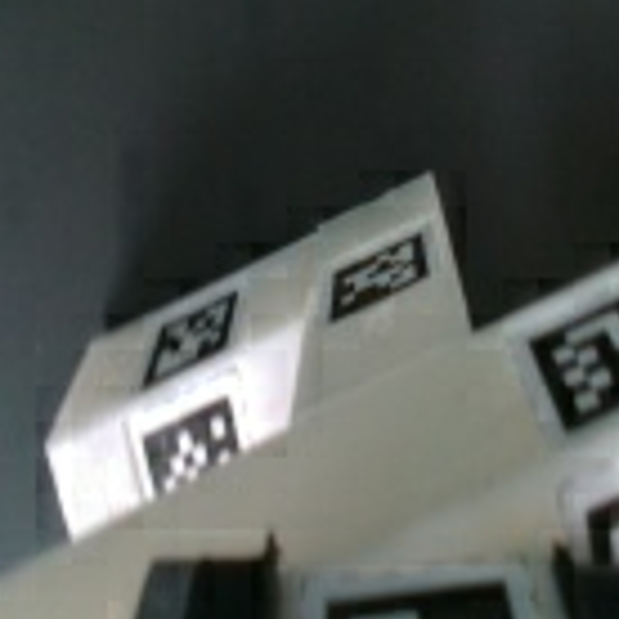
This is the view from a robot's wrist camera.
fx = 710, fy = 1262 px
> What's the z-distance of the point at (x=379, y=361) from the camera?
0.118 metres
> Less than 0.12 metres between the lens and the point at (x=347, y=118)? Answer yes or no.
no
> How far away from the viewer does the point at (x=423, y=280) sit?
0.133 metres
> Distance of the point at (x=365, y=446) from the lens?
0.104 metres
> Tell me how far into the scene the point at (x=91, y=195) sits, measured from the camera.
0.198 metres
